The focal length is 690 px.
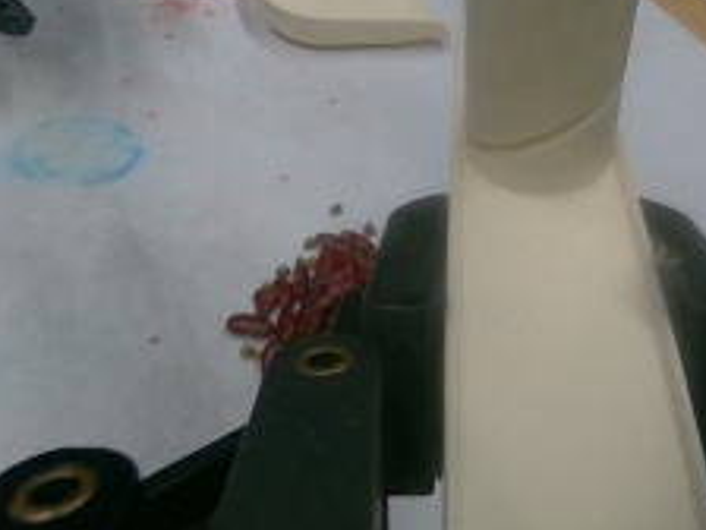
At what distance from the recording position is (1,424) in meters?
0.228

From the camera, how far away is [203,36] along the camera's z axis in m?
0.380

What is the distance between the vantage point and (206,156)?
31.6 cm

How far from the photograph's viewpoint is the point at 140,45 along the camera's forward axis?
36.9 cm

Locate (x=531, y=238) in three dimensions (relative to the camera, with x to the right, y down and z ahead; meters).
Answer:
(0.024, -0.004, 0.090)

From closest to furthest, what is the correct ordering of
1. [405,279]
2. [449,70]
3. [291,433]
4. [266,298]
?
[291,433] < [405,279] < [266,298] < [449,70]

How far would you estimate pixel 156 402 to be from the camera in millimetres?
235

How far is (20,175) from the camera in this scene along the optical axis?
30.0 centimetres

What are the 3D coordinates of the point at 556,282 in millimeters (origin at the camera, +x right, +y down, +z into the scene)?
(26, 2, 85)

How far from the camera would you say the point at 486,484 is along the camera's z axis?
71mm

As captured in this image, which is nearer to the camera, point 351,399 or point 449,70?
point 351,399

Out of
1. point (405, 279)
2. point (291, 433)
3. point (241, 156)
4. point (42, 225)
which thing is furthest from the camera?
point (241, 156)

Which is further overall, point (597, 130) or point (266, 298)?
point (266, 298)

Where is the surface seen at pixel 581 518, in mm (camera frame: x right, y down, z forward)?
(23, 25, 67)

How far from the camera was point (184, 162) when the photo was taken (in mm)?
312

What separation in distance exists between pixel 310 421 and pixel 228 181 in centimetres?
25.0

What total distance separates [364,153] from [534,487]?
268 millimetres

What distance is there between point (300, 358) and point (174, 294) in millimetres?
197

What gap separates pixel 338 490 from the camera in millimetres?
57

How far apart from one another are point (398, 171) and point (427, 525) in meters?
0.163

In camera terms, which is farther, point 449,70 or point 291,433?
point 449,70

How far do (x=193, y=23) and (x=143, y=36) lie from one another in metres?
0.028

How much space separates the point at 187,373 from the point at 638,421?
19.1cm
